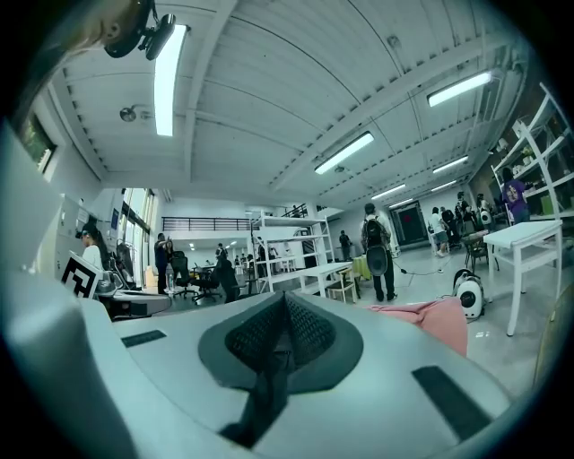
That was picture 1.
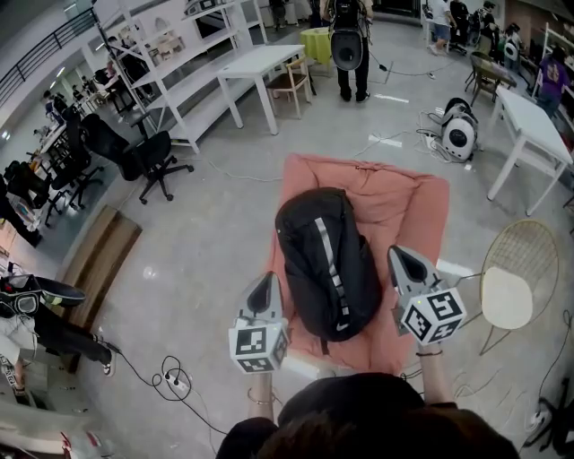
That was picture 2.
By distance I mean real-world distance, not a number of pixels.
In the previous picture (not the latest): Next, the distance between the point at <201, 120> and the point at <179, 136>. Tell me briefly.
roughly 0.45 m
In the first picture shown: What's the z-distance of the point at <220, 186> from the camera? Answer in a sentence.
It's roughly 2.81 m from the lens.
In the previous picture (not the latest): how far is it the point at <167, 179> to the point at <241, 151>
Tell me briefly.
Looks like 1.63 m.
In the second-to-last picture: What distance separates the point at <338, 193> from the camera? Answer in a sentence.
It's about 4.46 m away.
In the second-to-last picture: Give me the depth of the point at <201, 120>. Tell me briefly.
1.36 m from the camera.
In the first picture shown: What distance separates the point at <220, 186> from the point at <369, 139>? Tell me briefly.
About 2.98 m apart.
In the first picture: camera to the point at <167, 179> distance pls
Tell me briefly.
About 2.10 m.
